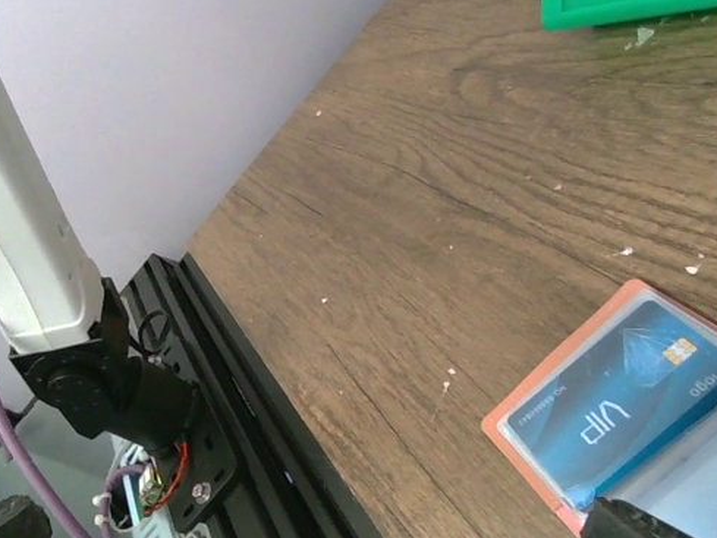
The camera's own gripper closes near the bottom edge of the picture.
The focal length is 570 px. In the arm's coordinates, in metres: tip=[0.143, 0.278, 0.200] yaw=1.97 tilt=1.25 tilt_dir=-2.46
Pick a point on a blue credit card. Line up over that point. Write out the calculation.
Blue credit card: pixel (653, 377)
Going straight down, the gripper lands: below the image
Offset right in the image: about 0.044 m
Offset up in the image: about 0.106 m
Image right, in the arm's axes = (cos(yaw), sin(yaw)) = (cos(1.97), sin(1.97)) = (-0.389, 0.921)
Image up, in the arm's axes = (-sin(yaw), cos(yaw)) = (-0.921, -0.389)
Move = offset right * image right + offset up * image up = 0.044 * (-0.389, 0.921) + 0.106 * (-0.921, -0.389) = (-0.115, -0.001) m
New position = tip + move = (0.143, 0.278) + (-0.115, -0.001) = (0.028, 0.277) m
Distance to move = sqrt((-0.115)^2 + (-0.001)^2) = 0.115 m
Lined up already (within 0.02 m)? 0.115 >= 0.02, so no
